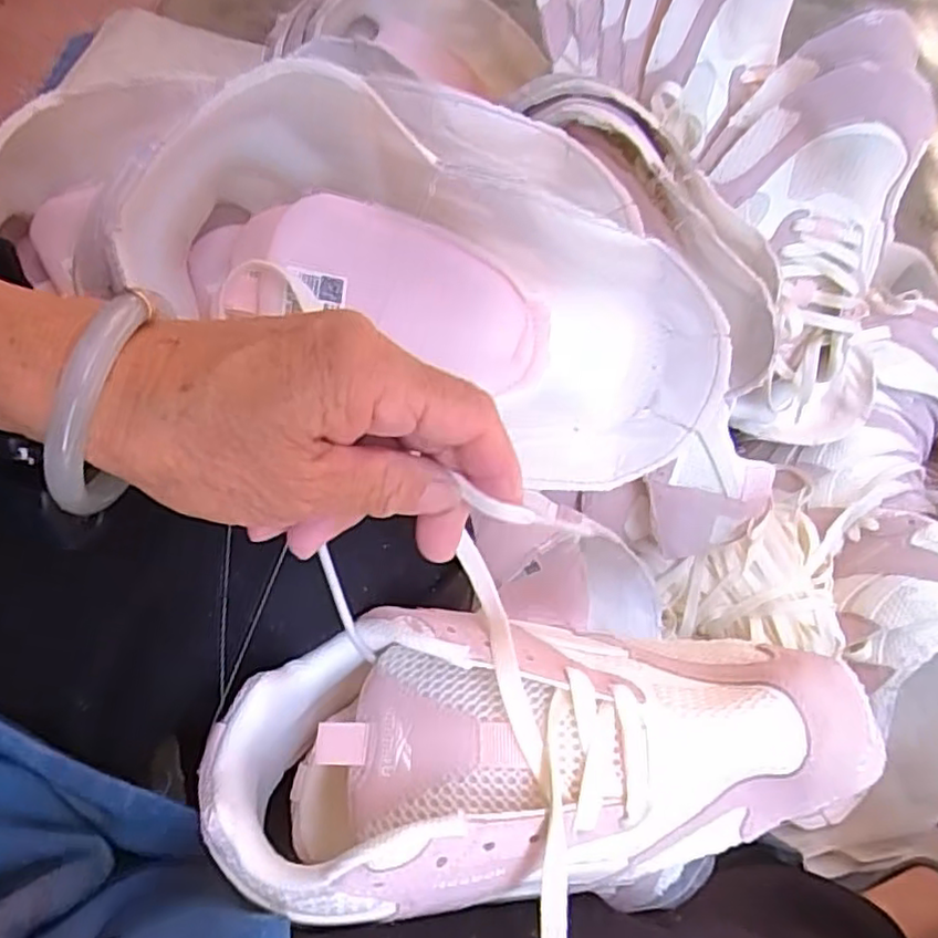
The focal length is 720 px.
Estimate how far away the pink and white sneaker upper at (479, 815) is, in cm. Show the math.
Opposite edges: (198, 798), (867, 699)
Actual span ~ 26.1 cm
Span in pixels = sqrt((867 - 198)**2 + (798 - 699)**2) = 676 px
Depth = focal length * actual span / span in pixels = 720 * 26.1 / 676 = 27.8 cm
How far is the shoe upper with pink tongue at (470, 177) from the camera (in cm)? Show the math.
Opposite edges: (133, 180), (733, 474)
Actual span ~ 26.5 cm
Span in pixels = sqrt((733 - 133)**2 + (474 - 180)**2) = 668 px
Depth = focal length * actual span / span in pixels = 720 * 26.5 / 668 = 28.6 cm
